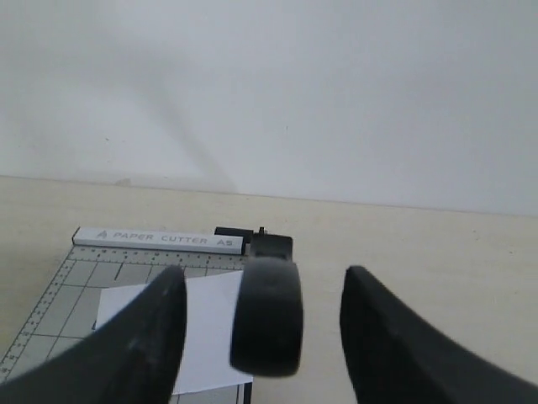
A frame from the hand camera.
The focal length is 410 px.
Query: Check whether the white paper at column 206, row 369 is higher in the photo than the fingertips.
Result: No.
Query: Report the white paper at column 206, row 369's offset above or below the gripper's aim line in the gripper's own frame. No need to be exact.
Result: The TCP, moving up or down in the end effector's frame to center on the white paper at column 206, row 369, needs to go 6 in down.
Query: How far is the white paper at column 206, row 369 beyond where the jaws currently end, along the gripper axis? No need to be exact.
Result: Something like 5 in.
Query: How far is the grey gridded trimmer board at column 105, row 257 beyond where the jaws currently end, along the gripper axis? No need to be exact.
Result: Something like 10 in.
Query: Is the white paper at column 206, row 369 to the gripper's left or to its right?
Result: left
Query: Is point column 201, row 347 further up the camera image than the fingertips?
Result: No.
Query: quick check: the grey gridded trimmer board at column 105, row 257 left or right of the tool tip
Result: left
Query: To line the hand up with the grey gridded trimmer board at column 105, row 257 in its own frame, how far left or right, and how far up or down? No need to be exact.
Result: You'd move 6 in to the left and 5 in down.
